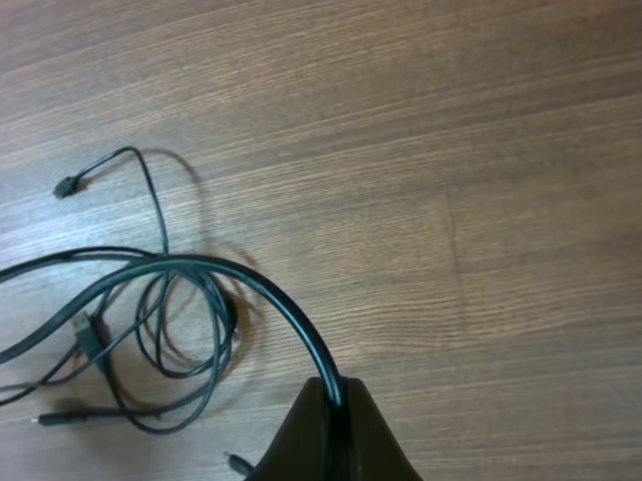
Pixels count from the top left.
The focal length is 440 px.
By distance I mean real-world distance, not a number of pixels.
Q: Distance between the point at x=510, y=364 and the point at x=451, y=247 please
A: about 3.4 in
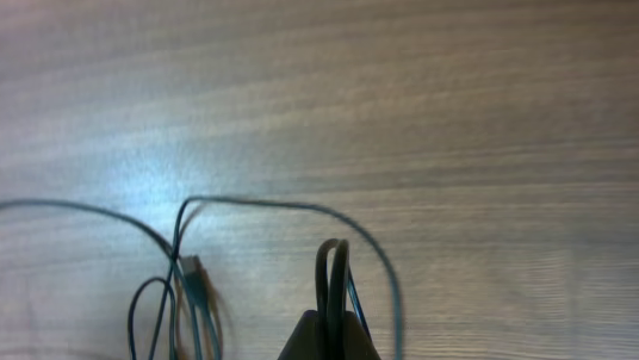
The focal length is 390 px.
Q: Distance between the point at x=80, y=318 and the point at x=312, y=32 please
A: about 12.4 in
